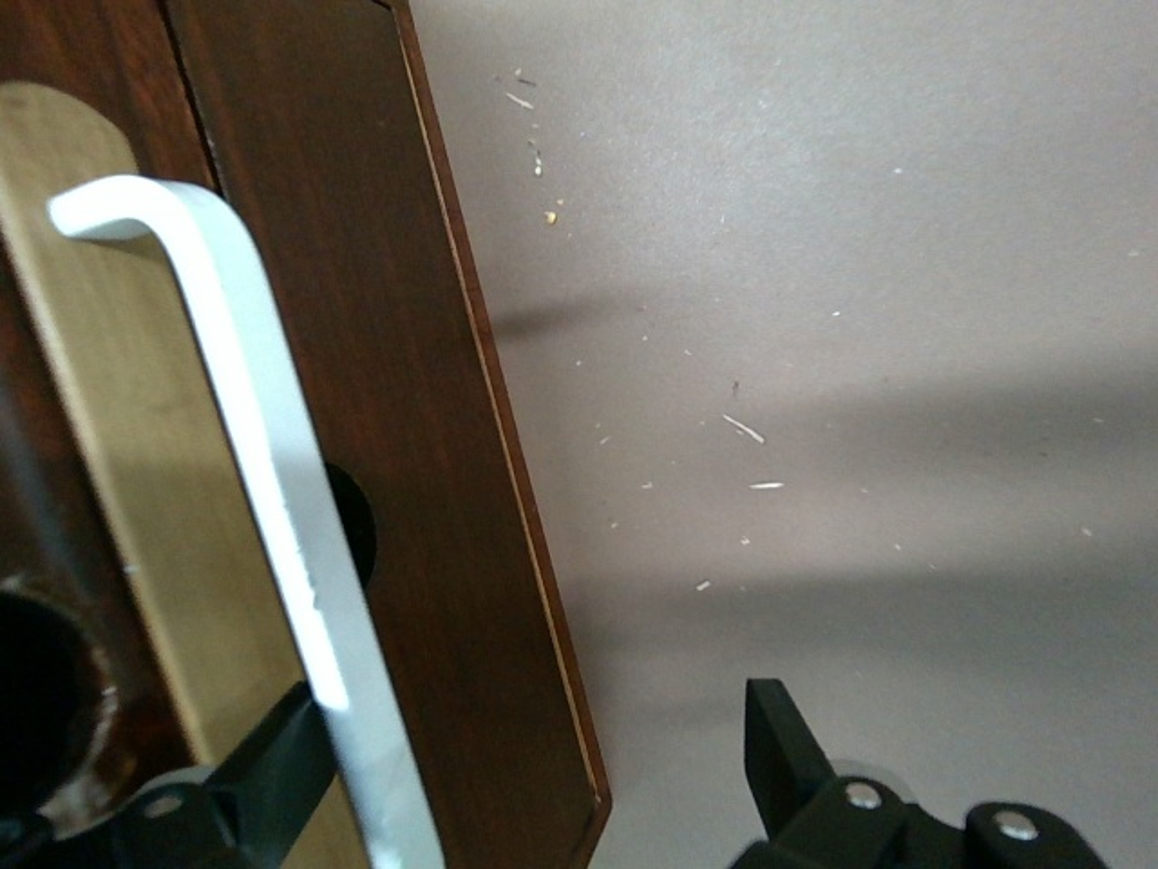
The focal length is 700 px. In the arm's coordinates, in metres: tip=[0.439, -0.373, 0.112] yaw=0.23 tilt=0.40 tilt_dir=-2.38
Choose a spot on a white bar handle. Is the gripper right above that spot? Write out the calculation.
White bar handle: pixel (274, 471)
Going straight down, the gripper lands at: (663, 520)
Offset right in the picture ≈ -0.035 m
Offset up in the picture ≈ 0.067 m
Picture right, in the arm's axes = (cos(yaw), sin(yaw)) = (cos(0.23), sin(0.23)) = (0.974, 0.228)
Picture up, in the arm's axes = (-sin(yaw), cos(yaw)) = (-0.228, 0.974)
Move = offset right × picture right + offset up × picture up = -0.035 × (0.974, 0.228) + 0.067 × (-0.228, 0.974) = (-0.049, 0.057) m
New position = tip + move = (0.439, -0.373) + (-0.049, 0.057) = (0.390, -0.316) m
Length of the move = √((-0.049)² + 0.057²) = 0.075 m
Lined up (within 0.02 m)? 0.075 ≥ 0.02, so no
